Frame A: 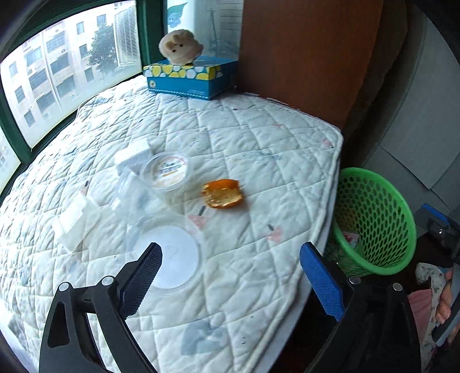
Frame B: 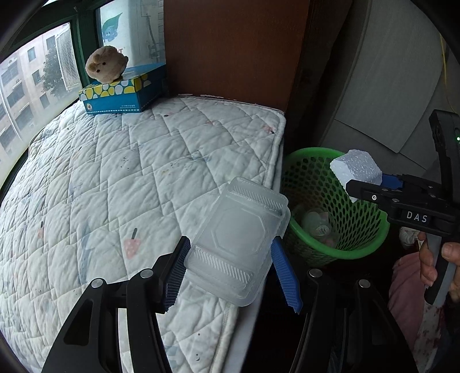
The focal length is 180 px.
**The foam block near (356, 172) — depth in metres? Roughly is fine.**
0.16

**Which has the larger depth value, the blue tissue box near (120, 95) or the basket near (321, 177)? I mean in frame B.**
basket

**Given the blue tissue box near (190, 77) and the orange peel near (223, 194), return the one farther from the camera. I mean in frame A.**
blue tissue box

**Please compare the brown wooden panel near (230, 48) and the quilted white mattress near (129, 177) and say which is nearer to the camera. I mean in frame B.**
quilted white mattress

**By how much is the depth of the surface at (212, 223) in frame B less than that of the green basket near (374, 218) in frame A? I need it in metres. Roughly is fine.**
0.26

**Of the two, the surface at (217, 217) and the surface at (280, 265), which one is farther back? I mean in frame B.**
surface at (217, 217)

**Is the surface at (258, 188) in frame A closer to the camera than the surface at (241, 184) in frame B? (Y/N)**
N.

